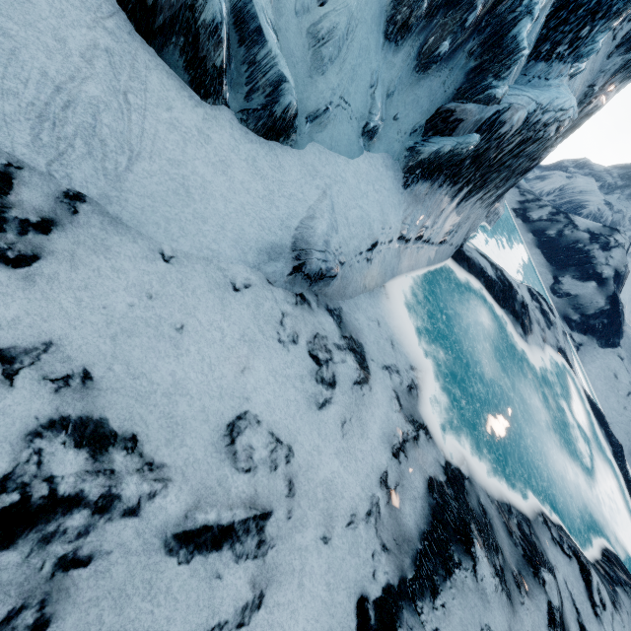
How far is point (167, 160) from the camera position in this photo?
5.18m

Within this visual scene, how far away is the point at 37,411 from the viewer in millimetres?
3285

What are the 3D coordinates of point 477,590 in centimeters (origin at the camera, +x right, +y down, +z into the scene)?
(329, 558, 641)

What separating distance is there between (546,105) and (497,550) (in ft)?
41.6

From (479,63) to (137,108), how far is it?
28.4ft

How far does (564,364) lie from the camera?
22438mm

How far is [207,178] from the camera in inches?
221

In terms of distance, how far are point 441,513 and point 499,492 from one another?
4249 mm

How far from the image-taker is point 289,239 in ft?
21.9

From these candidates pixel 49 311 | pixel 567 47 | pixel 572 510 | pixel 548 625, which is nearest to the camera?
pixel 49 311

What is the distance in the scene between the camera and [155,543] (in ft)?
11.8

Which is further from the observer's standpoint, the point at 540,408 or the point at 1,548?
the point at 540,408

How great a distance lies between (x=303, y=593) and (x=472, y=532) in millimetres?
4613

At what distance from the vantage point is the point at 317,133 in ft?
24.3

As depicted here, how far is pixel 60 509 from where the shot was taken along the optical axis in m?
3.12

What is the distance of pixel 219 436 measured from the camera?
4500 mm

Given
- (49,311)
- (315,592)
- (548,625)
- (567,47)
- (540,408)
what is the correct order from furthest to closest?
(540,408) > (567,47) > (548,625) > (315,592) > (49,311)

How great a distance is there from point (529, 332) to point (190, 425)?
2052 centimetres

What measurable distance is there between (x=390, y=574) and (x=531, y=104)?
41.6 feet

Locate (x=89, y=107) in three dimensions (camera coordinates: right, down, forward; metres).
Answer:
(-3.21, -2.95, 4.48)

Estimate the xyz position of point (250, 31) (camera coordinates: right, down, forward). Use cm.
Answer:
(-113, -498, 552)

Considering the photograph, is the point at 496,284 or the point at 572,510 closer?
the point at 572,510

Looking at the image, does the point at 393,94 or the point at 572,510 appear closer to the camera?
the point at 393,94
